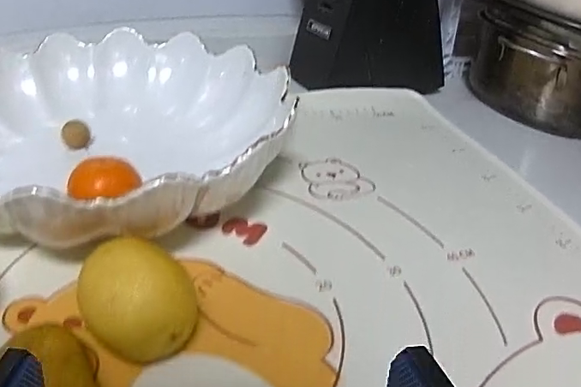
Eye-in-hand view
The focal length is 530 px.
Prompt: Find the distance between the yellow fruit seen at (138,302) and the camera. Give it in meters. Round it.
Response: About 0.22m.

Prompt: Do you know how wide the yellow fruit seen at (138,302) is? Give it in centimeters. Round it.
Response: About 6cm.

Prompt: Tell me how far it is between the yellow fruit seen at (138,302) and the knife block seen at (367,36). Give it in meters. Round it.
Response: About 0.40m.

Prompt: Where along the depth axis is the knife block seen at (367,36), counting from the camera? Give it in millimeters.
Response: About 501mm.

